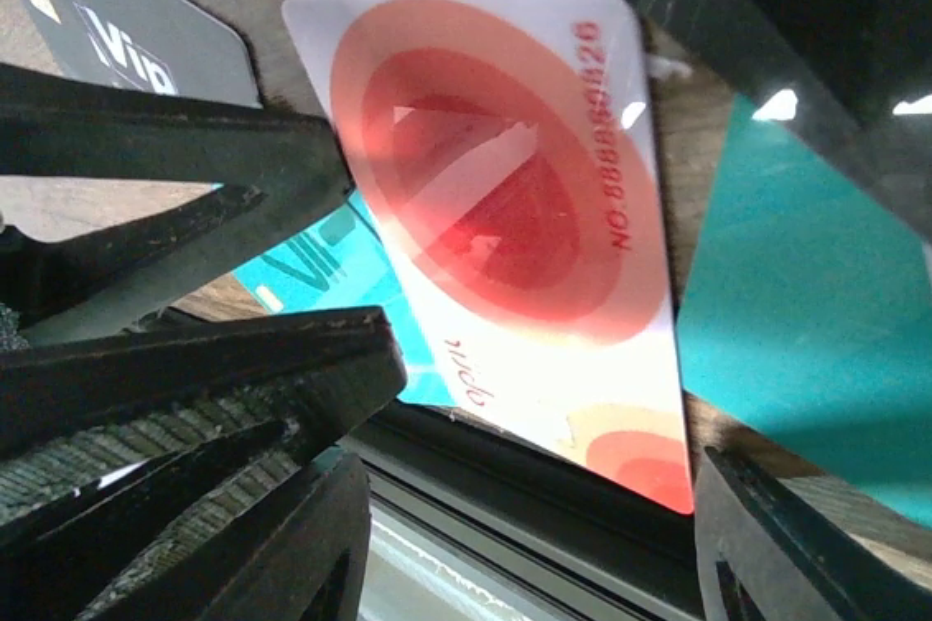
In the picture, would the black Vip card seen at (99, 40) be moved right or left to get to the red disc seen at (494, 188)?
right
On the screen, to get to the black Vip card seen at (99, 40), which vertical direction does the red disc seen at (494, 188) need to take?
up
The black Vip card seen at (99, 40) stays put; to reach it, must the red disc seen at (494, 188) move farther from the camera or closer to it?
farther
